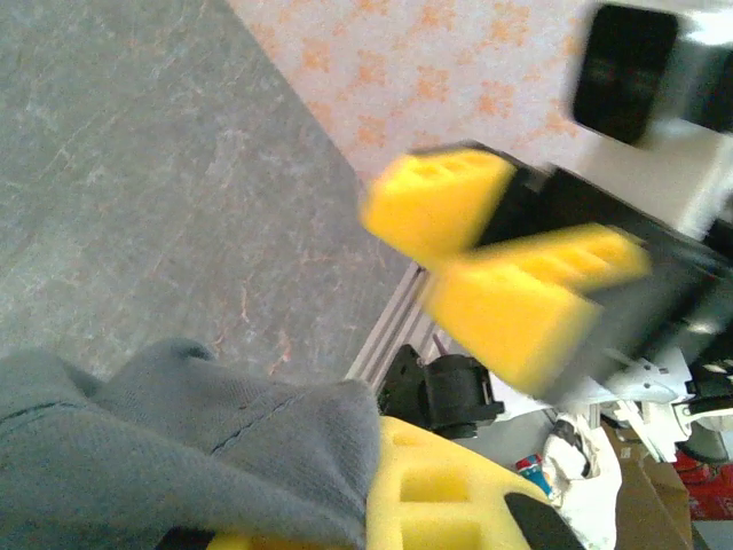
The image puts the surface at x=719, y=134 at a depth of 14.8 centimeters.
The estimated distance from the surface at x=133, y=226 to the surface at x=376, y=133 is 42.4 centimeters.
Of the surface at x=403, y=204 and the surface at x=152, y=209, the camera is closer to the surface at x=403, y=204.
